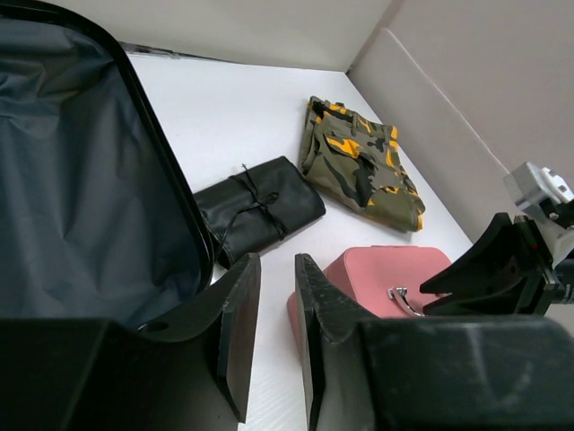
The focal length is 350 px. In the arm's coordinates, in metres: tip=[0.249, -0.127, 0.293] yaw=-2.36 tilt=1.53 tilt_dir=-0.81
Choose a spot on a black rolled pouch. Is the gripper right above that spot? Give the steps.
Black rolled pouch: at (260, 211)
Going straight down, the gripper lands at: (159, 381)
Offset right in the picture ~ 0.097 m
Offset up in the picture ~ 0.246 m
Picture right, in the arm's axes = (cos(yaw), sin(yaw)) = (cos(-2.36), sin(-2.36)) = (-0.710, -0.704)
Picture up, in the arm's axes = (-sin(yaw), cos(yaw)) = (0.704, -0.710)
Move = offset right * picture right + offset up * picture up = 0.097 * (-0.710, -0.704) + 0.246 * (0.704, -0.710) = (0.104, -0.243) m
New position = tip + move = (0.249, -0.127) + (0.104, -0.243) = (0.353, -0.370) m
Distance to move = sqrt(0.104**2 + (-0.243)**2) = 0.264 m
Lined up (within 0.02 m)? 0.264 >= 0.02, so no
